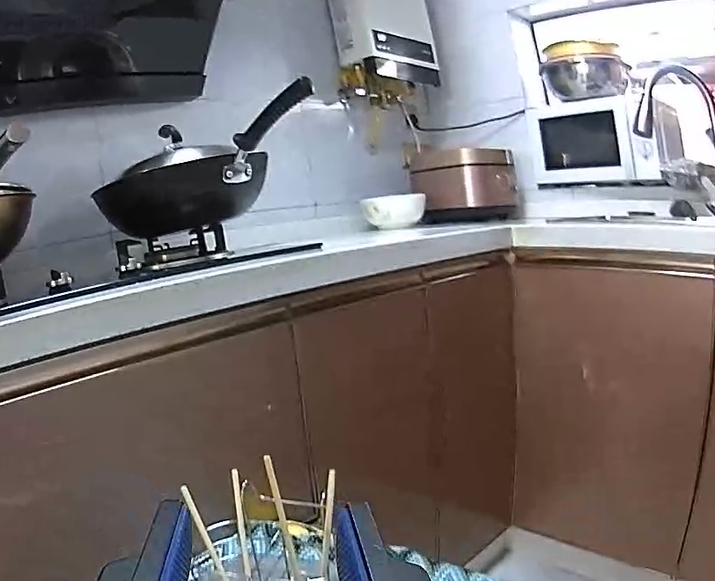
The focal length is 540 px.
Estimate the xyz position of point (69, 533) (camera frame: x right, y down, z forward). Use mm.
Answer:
(-315, 263, 494)

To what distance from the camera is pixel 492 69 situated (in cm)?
166.2

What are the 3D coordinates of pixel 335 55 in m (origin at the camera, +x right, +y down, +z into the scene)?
(-0.041, -0.722, 1.562)

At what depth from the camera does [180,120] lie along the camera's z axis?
1.21m

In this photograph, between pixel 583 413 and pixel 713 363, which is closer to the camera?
pixel 713 363

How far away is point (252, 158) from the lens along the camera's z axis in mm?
862

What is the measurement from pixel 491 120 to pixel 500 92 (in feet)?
0.32

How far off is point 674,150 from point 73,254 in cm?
151.1

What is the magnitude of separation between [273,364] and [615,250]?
698mm

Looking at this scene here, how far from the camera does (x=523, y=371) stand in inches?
45.95

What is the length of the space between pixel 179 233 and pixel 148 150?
14.80 inches

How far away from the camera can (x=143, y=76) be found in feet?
3.49

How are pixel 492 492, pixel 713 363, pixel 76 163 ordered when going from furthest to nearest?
pixel 492 492 > pixel 76 163 > pixel 713 363

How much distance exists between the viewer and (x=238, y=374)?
2.167 ft

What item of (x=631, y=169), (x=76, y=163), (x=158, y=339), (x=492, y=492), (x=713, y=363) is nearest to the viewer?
(x=158, y=339)

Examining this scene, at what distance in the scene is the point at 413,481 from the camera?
0.93 m

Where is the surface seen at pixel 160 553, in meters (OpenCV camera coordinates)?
(-0.036, 0.048, 0.087)

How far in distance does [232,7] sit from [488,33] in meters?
0.83

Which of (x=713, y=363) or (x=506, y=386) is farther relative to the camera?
(x=506, y=386)

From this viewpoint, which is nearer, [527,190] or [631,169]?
[631,169]

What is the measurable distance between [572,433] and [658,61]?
3.587ft

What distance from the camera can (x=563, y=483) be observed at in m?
1.12

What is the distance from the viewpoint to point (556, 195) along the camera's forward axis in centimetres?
159.9
